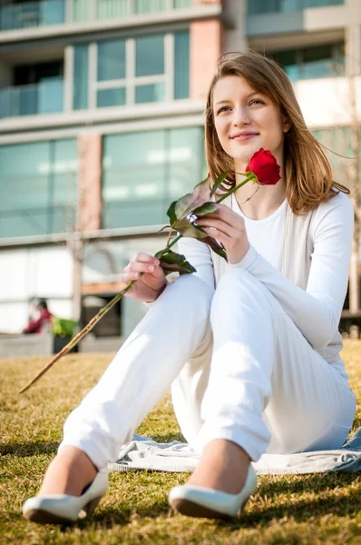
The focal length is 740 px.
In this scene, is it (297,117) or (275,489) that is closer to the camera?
(275,489)

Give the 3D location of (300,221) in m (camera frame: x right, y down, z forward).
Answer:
(0.43, -0.18, 2.62)

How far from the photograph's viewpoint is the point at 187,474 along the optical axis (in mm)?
2490

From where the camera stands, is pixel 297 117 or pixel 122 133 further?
pixel 122 133

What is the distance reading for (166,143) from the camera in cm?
1995

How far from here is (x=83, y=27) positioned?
20578 millimetres

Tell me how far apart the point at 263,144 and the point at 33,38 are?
2015 centimetres

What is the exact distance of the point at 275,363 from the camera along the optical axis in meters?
2.03

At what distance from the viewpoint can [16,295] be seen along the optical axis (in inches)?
814

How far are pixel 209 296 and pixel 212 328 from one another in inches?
5.9

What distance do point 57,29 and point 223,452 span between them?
821 inches

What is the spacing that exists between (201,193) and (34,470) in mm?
1357

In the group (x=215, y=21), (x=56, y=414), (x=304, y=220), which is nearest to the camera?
(x=304, y=220)

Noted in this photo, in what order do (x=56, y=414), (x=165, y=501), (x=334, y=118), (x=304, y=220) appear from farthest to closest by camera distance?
(x=334, y=118)
(x=56, y=414)
(x=304, y=220)
(x=165, y=501)

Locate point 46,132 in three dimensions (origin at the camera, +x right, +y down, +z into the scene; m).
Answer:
(-3.78, -3.96, 20.78)

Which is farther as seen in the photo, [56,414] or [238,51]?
[56,414]

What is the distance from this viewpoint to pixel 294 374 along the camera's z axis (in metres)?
2.08

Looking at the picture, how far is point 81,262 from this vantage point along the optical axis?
59.6 ft

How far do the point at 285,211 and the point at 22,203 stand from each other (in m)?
18.9

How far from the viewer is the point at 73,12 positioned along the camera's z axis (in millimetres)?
20906

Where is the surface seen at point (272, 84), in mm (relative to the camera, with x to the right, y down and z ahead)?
(333, -680, 2658)

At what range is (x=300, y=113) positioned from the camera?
278 cm

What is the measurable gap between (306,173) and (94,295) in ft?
57.0
